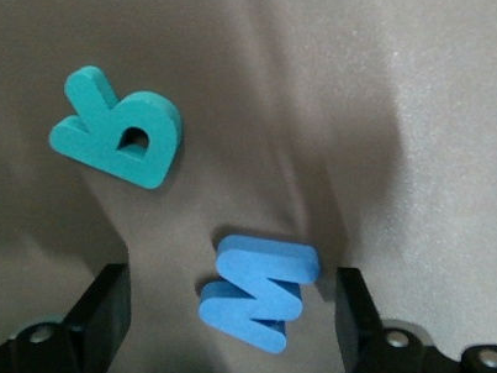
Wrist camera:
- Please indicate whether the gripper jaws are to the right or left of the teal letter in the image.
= right
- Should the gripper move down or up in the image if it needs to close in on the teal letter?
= up
